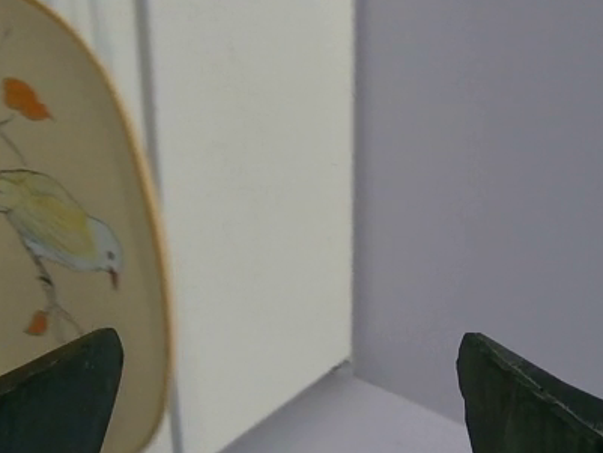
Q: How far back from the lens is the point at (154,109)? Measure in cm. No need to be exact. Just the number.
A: 41
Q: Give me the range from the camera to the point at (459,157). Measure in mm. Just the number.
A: 521
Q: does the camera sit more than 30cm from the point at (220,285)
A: Yes.
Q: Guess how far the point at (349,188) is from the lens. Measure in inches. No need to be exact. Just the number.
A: 23
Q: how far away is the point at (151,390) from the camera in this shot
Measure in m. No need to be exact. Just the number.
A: 0.22
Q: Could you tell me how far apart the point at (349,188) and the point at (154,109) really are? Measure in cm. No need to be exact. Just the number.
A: 24
